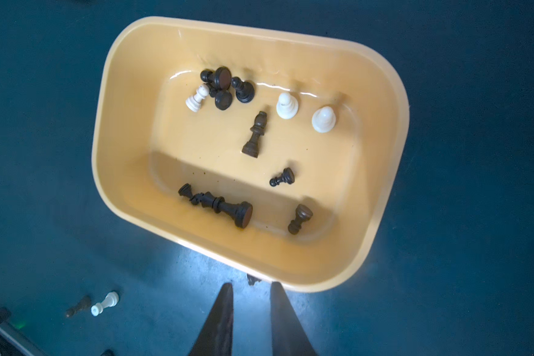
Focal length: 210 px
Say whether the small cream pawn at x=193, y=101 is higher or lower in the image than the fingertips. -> higher
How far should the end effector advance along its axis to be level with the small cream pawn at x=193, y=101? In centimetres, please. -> approx. 17.0 centimetres
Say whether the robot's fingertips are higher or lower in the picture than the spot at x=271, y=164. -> lower
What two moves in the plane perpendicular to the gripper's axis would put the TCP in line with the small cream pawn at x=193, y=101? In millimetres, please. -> 56 millimetres to the left; 61 millimetres up
